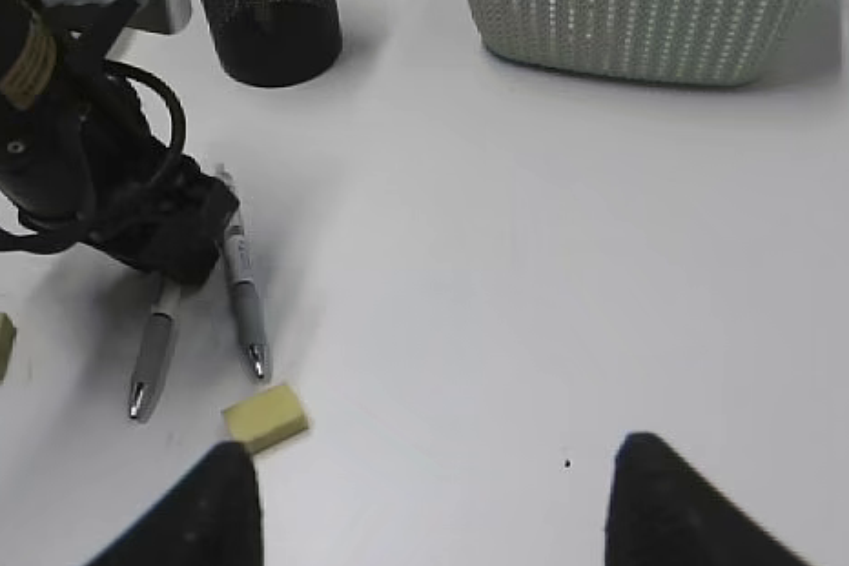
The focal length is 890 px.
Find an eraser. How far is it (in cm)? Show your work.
Location: (266, 419)
Endpoints: (232, 436), (299, 404)
Size in the image = √((299 − 232)² + (436 − 404)²) = 74 px
Real size ≈ 2.9 cm
Distance from the camera = focal length × real size ÷ size in the image = 890 × 2.9 ÷ 74 = 34.9 cm
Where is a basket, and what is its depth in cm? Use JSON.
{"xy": [638, 0], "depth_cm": 45.0}
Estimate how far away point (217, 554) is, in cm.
9.8
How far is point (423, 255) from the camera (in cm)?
42.5
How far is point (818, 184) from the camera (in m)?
0.44
